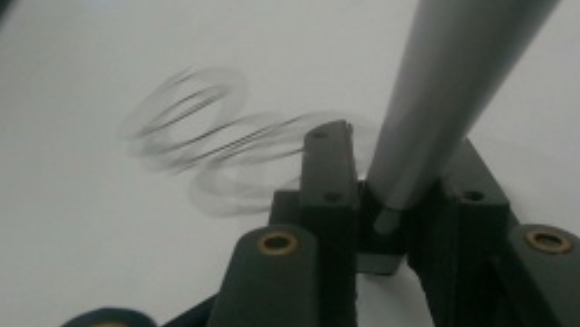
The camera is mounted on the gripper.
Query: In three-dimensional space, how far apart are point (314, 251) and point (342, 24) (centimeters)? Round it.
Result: About 10 cm.
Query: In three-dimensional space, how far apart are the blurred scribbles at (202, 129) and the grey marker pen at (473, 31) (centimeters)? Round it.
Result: About 13 cm.
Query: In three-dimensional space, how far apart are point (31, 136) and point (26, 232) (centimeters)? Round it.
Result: About 5 cm.
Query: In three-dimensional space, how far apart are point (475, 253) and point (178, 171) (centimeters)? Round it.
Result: About 11 cm.
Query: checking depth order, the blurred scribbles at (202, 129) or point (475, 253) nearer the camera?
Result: Point (475, 253).
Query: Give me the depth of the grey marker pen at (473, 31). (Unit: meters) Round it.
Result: About 0.05 m.
